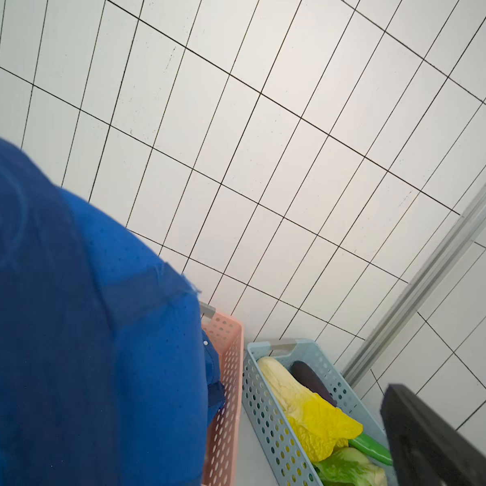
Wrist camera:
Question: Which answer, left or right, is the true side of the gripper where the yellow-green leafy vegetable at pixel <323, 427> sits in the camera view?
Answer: right

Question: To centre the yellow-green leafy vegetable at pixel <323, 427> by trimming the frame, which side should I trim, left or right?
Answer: left

